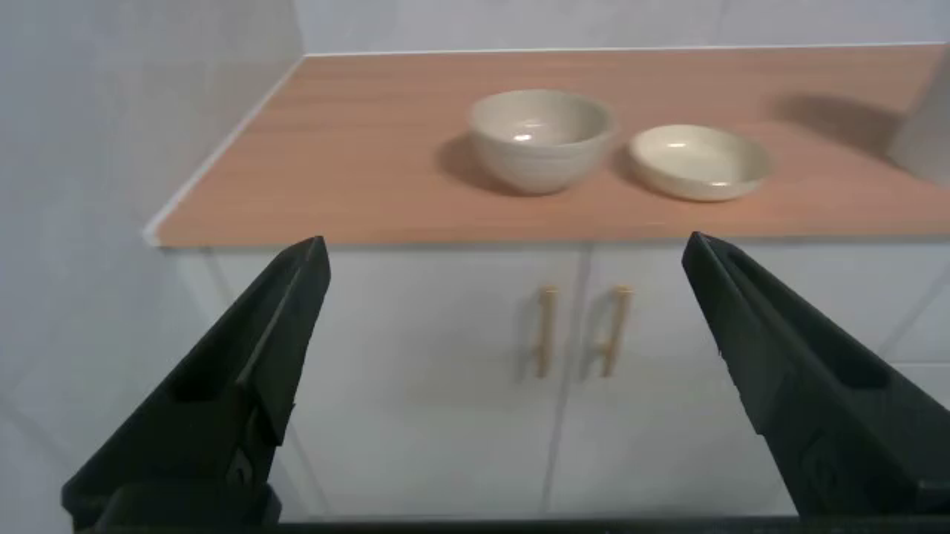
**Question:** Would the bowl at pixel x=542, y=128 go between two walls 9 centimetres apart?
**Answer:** No.

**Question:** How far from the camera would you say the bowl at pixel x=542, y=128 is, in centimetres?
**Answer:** ~53.9 centimetres.

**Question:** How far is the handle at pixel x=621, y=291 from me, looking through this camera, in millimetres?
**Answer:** ~510 millimetres.

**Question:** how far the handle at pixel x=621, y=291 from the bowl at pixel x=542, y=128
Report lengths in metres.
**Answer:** ~0.200 metres.

